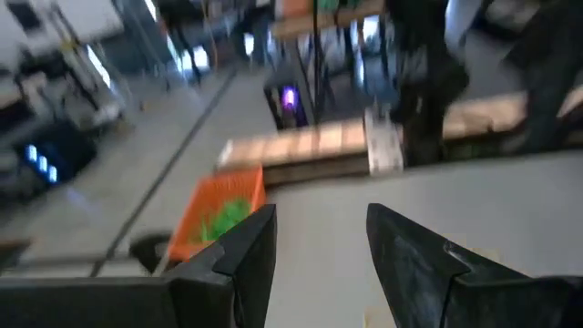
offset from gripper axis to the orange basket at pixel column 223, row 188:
left: 0.130m / down: 0.147m
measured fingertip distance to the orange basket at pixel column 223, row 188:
0.409m
